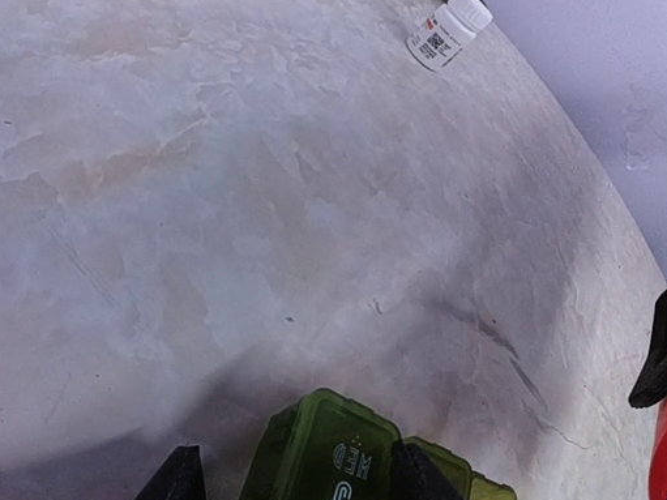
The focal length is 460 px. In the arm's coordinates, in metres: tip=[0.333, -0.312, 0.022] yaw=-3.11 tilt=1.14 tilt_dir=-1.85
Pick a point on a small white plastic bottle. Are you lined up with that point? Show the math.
Small white plastic bottle: pixel (456, 21)
Going straight down, the gripper lands at: (297, 465)
Error right in the picture: about 0.114 m
Error up in the picture: about 0.255 m
Picture right, in the arm's axes = (cos(yaw), sin(yaw)) = (cos(-3.11), sin(-3.11)) = (-1.000, -0.032)
Picture up, in the arm's axes = (-sin(yaw), cos(yaw)) = (0.032, -1.000)
Move = error right * picture right + error up * picture up = 0.114 * (-1.000, -0.032) + 0.255 * (0.032, -1.000) = (-0.106, -0.259) m
New position = tip + move = (0.333, -0.312) + (-0.106, -0.259) = (0.227, -0.571) m
Distance to move = sqrt((-0.106)^2 + (-0.259)^2) = 0.280 m
Lined up (within 0.02 m)? 0.280 >= 0.02, so no
